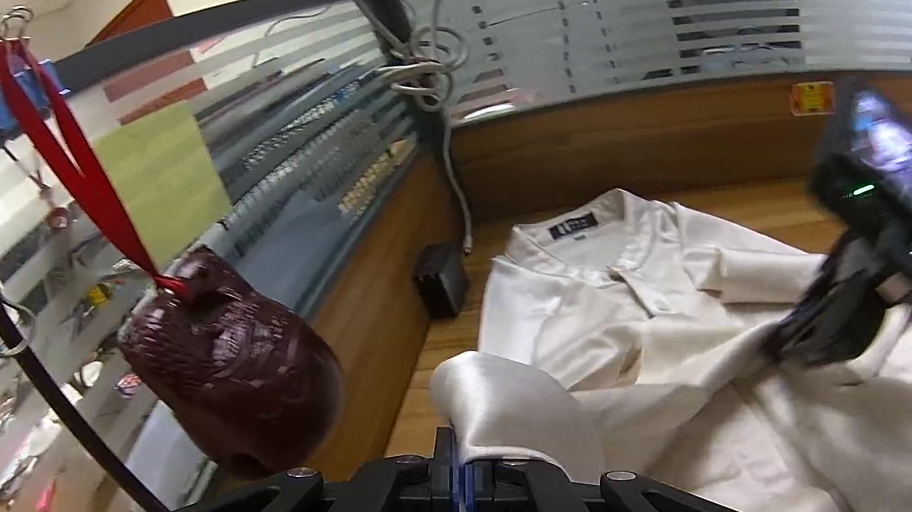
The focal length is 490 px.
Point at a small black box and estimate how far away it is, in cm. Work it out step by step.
Location: (441, 280)
Opposite edges: (434, 243), (447, 319)
Size in pixels = √((447 - 434)² + (319 - 243)²) = 77 px
Physical size ≈ 7.8 cm
Depth = focal length × physical size / size in pixels = 490 × 7.8 / 77 = 49.6 cm
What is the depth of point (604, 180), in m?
0.561
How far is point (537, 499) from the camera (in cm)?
8.2
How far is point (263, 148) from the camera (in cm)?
31.5
